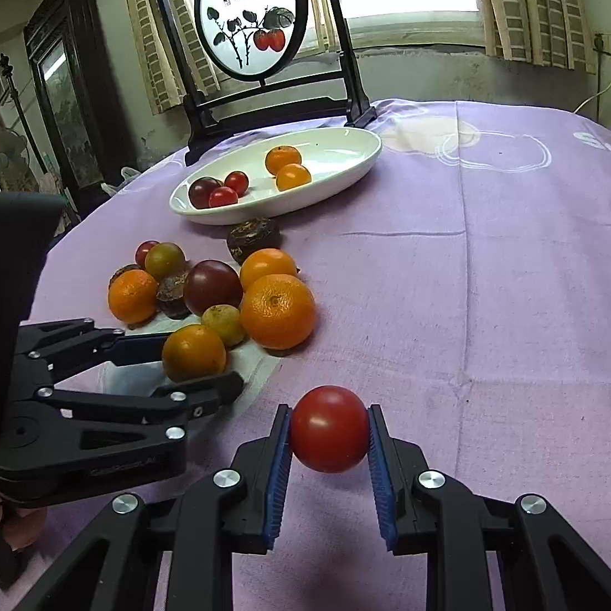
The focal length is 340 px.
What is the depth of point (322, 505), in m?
0.133
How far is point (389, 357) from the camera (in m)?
0.181
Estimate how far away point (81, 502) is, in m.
0.145
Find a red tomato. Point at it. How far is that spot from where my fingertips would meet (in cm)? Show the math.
Where the fingertips would meet: pixel (332, 422), depth ≈ 12.9 cm
Red tomato: pixel (329, 429), depth ≈ 10.4 cm
Forward = object depth − fingertip depth = 10.4 − 12.9 = -2.5 cm
Right of the fingertips ≈ -0.1 cm
Down from the fingertips ≈ -0.5 cm
Straight-line distance = √(forward² + right² + down²) = √((-2.5)² + (-0.1)² + (-0.5)²) = 2.6 cm
